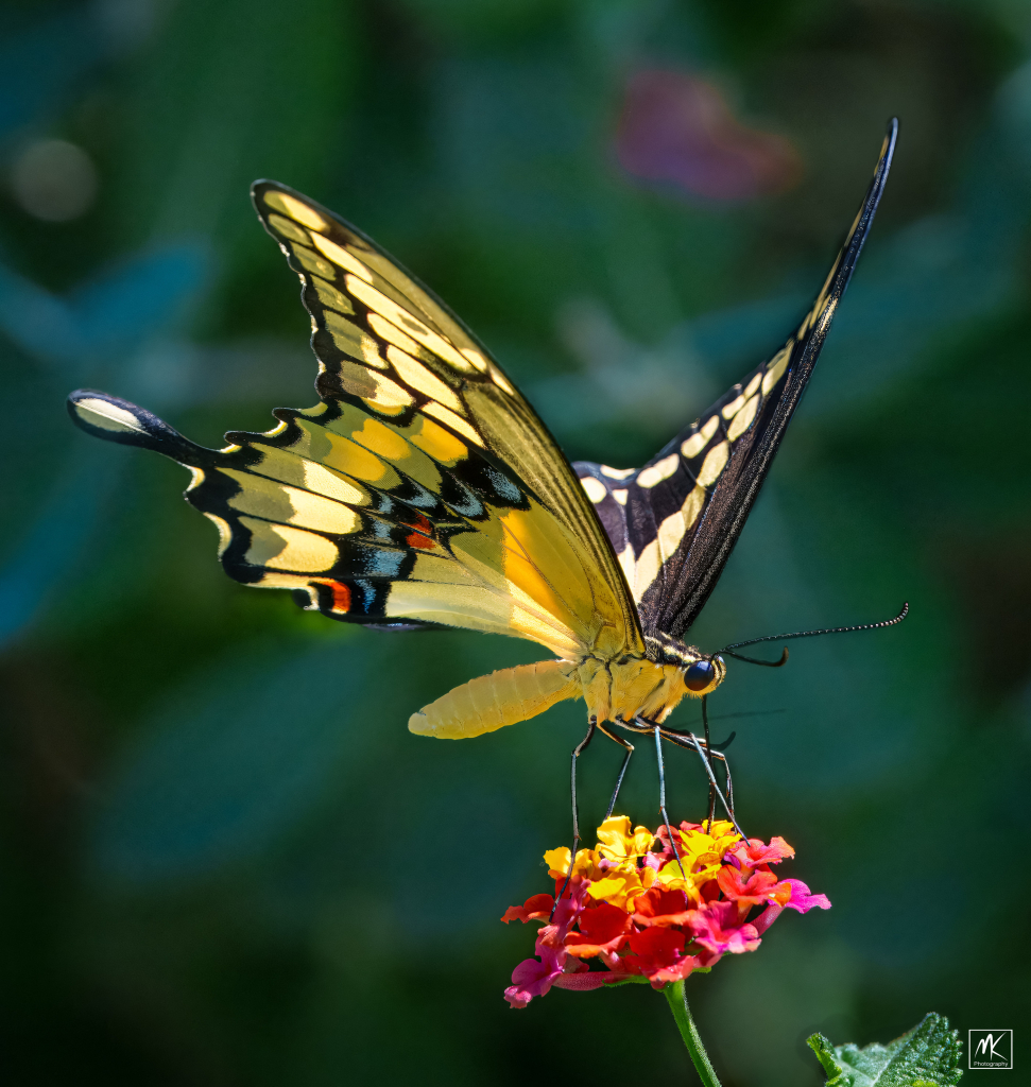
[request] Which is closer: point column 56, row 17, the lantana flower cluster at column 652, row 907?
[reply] the lantana flower cluster at column 652, row 907
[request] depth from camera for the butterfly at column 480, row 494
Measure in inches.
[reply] 8.6 inches
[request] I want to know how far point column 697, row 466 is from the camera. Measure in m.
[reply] 0.249 meters
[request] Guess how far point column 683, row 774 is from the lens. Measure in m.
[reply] 0.295 meters
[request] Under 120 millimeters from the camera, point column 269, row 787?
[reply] nope
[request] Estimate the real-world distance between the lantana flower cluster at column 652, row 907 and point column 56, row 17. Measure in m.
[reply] 0.199 meters
